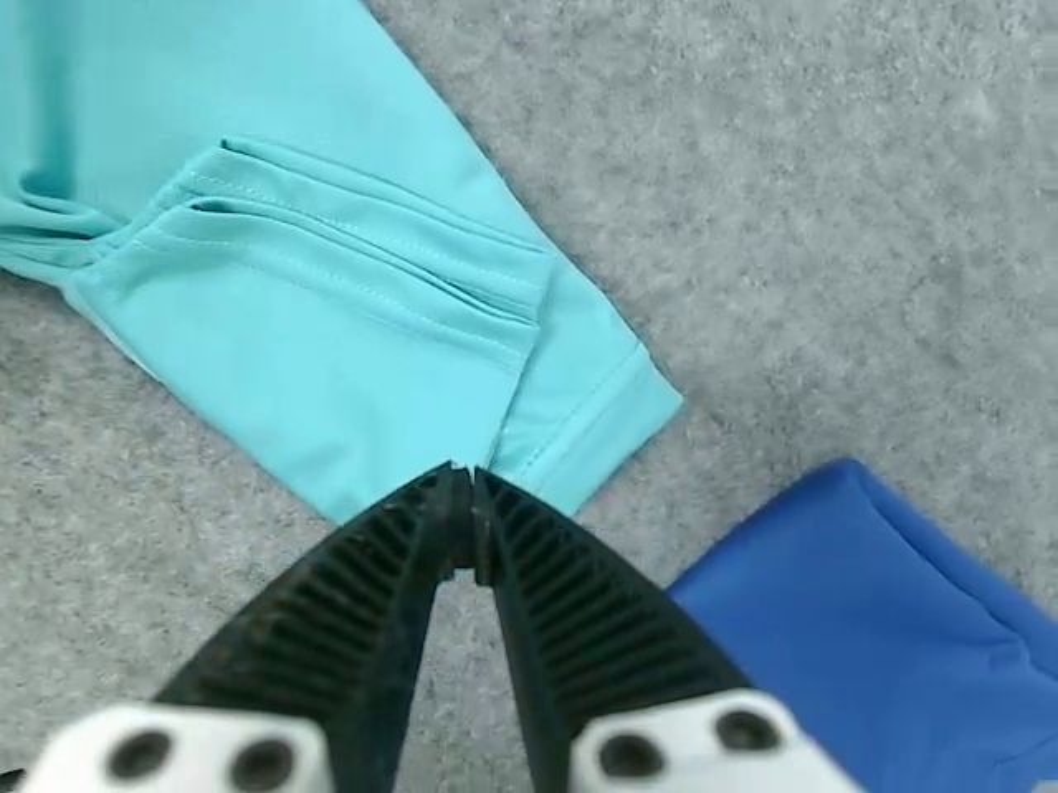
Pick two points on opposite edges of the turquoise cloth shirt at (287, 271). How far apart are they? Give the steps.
Real size ≈ 12.2 cm
Edge pixels: (186, 404), (429, 87)
Size in pixels = √((429 − 186)² + (404 − 87)²) = 399 px
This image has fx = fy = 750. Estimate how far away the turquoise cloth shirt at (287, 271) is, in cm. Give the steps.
Depth = focal length × real size ÷ size in pixels = 750 × 12.2 ÷ 399 = 22.9 cm
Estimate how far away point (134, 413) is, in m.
0.24
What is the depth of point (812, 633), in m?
0.28
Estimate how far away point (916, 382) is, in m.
0.28
